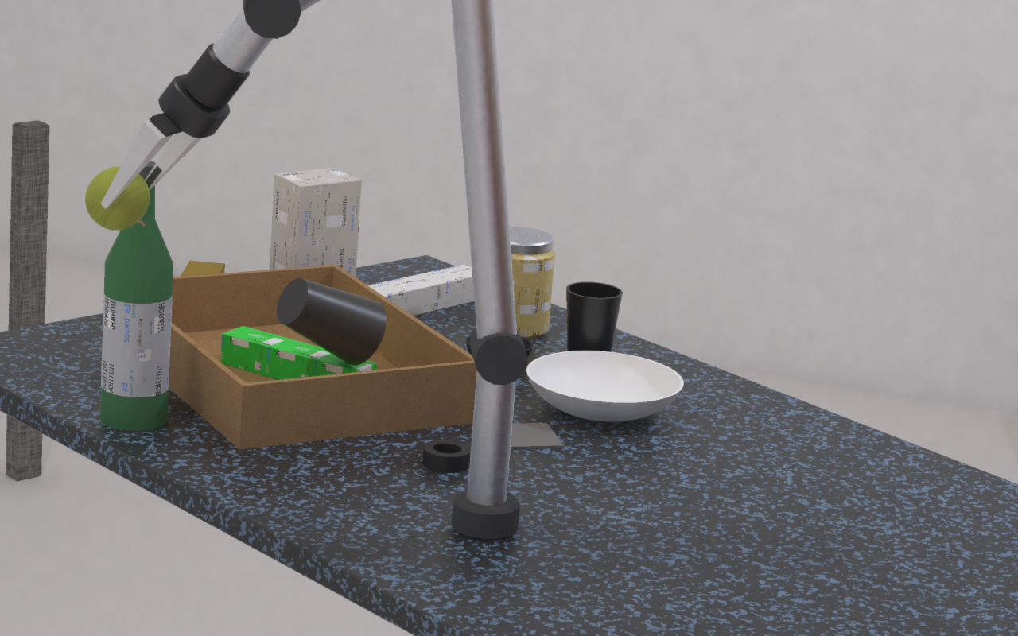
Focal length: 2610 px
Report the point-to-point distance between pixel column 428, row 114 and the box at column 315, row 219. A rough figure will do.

About 2.8 m

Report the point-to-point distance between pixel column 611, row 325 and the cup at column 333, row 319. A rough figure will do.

About 0.4 m

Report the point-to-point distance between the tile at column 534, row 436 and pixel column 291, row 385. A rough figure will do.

About 0.3 m

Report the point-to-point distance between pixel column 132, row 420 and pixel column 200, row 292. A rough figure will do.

About 0.4 m

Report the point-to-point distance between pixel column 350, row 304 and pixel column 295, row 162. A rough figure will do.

About 3.3 m

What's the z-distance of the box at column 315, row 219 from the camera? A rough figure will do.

About 3.4 m

